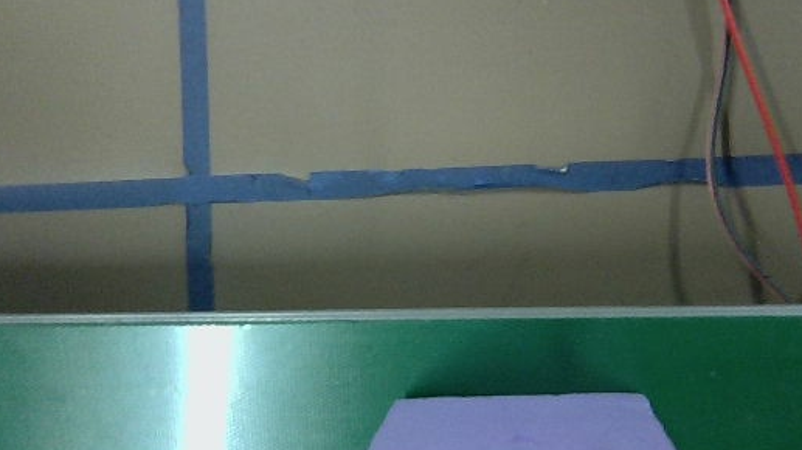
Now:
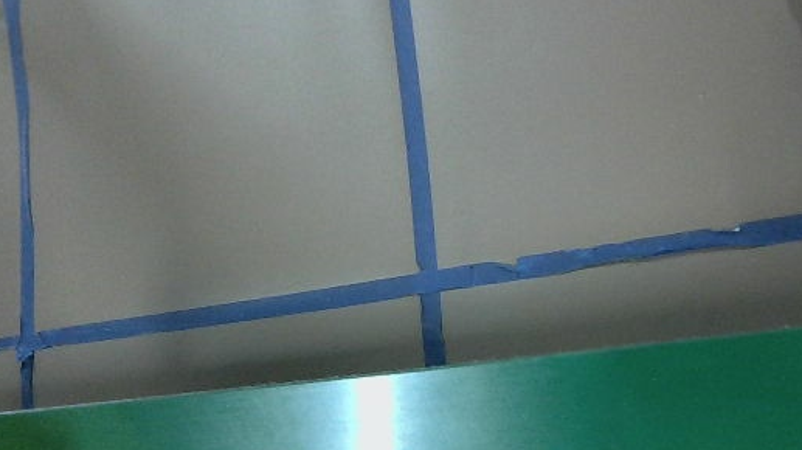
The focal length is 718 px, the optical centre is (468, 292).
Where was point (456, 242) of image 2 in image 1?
[236, 145]
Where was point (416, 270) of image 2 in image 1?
[183, 174]
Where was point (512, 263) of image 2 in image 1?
[303, 178]
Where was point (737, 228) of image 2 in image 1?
[564, 168]
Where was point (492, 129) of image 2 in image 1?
[290, 4]
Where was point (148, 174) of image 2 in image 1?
out of view
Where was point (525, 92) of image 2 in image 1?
out of view
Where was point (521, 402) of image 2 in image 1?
[278, 371]
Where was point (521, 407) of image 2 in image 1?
[277, 377]
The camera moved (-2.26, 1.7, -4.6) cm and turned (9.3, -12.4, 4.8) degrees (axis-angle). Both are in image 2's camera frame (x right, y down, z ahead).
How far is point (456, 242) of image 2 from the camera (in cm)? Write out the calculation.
Match in image 1: (236, 145)
Lens distortion: small
Corrected for the turn = (236, 145) rotated by (-9.3, 12.4, -4.8) degrees = (396, 280)
Shift in x = 396 − 456 = -60 px
Pixels from centre = 396 − 468 = -72 px
Depth = (focal length × move right − pixels from centre × move ahead) / shift = (718 × (-2.26) − (-72) × (-4.6)) / (-60) = (-1622.68 − 331.2) / (-60) = -1953.88 / (-60) = 32.6 cm
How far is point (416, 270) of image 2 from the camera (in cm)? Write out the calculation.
Match in image 1: (183, 174)
Lens distortion: small
Corrected for the turn = (183, 174) rotated by (-9.3, 12.4, -4.8) degrees = (350, 312)
Shift in x = 350 − 416 = -66 px
Pixels from centre = 350 − 468 = -118 px
Depth = (focal length × move right − pixels from centre × move ahead) / shift = (718 × (-2.26) − (-118) × (-4.6)) / (-66) = (-1622.68 − 542.8) / (-66) = -2165.48 / (-66) = 32.8 cm
